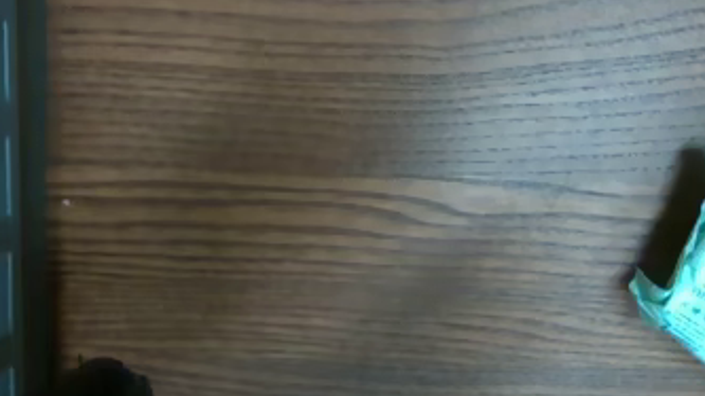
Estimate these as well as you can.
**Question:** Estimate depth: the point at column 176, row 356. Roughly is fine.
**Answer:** 28 centimetres.

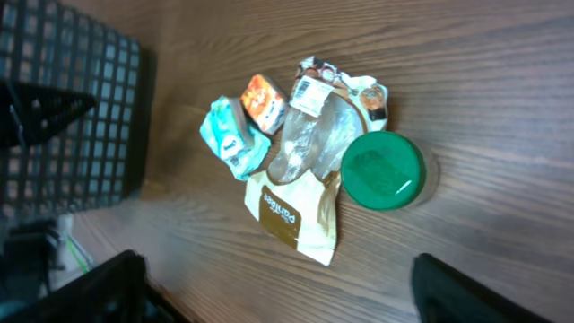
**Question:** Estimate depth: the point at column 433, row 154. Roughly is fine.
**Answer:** 29 centimetres.

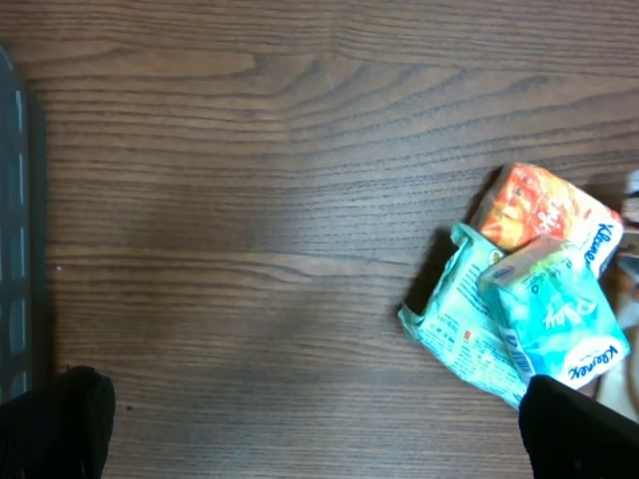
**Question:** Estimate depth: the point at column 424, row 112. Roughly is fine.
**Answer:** 27 centimetres.

